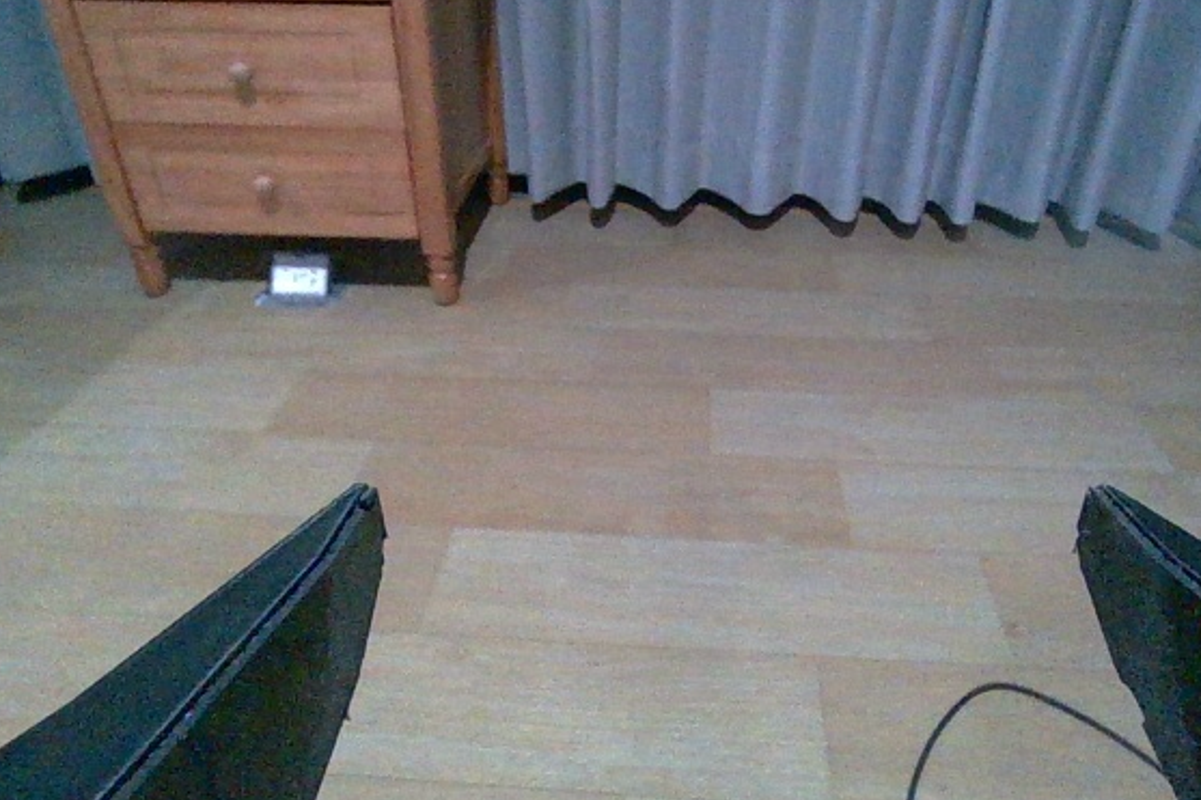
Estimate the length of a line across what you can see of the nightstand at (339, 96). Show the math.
Actual size ≈ 54.8 cm
Endpoints: (76, 100), (499, 95)
Size in pixels = √((499 − 76)² + (100 − 95)²) = 423 px
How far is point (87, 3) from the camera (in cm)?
96.7
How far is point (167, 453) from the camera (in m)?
0.94
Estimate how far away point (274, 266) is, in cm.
122.8
